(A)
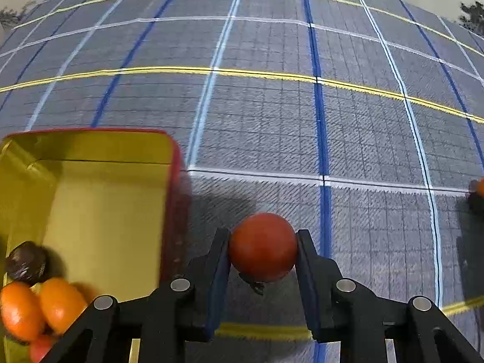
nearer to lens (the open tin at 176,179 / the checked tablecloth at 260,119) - The open tin.
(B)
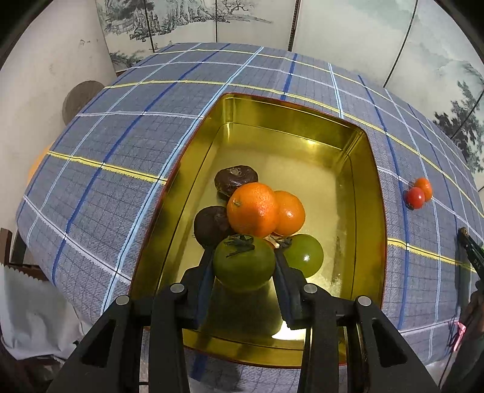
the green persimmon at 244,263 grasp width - 3.5 centimetres.
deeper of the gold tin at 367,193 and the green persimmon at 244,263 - The gold tin.
